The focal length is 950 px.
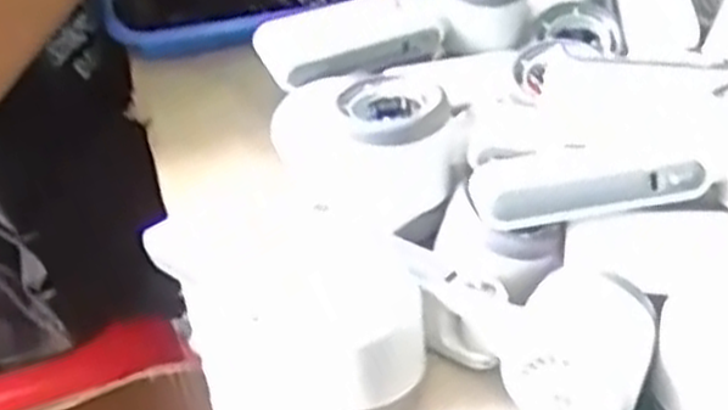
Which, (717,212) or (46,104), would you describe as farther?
(46,104)

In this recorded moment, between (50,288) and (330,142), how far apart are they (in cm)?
37.5

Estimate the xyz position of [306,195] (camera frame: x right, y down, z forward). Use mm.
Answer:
(-33, -6, 549)

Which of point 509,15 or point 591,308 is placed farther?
point 509,15

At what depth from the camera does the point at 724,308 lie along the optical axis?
41.7 cm

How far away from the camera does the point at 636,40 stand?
1.864 ft

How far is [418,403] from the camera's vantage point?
1.430 ft

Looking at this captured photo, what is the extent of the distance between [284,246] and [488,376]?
16.3cm

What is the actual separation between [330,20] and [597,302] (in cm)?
23.5

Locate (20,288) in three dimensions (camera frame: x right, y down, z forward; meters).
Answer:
(-0.284, 0.069, 0.811)

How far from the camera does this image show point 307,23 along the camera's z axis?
0.55 m

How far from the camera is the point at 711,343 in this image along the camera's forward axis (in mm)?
411

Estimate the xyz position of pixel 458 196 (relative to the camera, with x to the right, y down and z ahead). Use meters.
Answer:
(0.046, -0.004, 0.459)

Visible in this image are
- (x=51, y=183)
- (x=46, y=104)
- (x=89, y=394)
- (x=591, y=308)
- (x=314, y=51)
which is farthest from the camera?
(x=89, y=394)

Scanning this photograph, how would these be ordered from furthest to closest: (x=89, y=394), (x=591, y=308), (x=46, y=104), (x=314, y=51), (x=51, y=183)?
(x=89, y=394) → (x=51, y=183) → (x=46, y=104) → (x=314, y=51) → (x=591, y=308)

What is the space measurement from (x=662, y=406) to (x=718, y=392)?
25mm

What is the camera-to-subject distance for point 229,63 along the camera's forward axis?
27.03 inches

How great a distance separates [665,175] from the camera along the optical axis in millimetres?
407

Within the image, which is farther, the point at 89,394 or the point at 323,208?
the point at 89,394

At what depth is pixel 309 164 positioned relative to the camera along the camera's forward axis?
542 mm

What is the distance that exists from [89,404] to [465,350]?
20.41 inches

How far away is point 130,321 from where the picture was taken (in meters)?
0.91

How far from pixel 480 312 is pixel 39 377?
605mm
